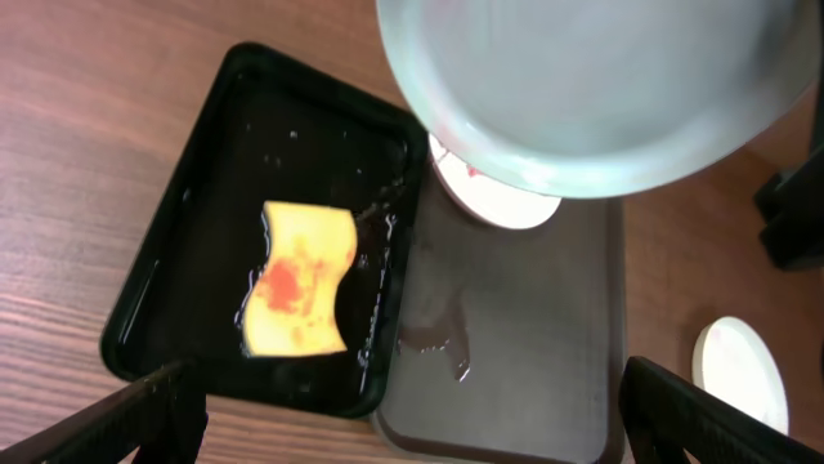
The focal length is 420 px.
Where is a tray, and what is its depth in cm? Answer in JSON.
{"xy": [541, 321], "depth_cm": 44.4}
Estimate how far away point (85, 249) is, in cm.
28.2
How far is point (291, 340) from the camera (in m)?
0.296
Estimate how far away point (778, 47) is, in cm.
16.5
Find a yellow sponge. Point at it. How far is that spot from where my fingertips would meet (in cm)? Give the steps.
Where the fingertips would meet: at (409, 381), depth ≈ 9.5 cm
Yellow sponge: at (300, 279), depth ≈ 31.1 cm
Forward = object depth - fingertip depth = 31.1 - 9.5 = 21.6 cm
Right of the fingertips ≈ -8.3 cm
Down from the fingertips ≈ 0.0 cm
Distance = √(forward² + right² + down²) = √(21.6² + (-8.3)² + 0.0²) = 23.1 cm
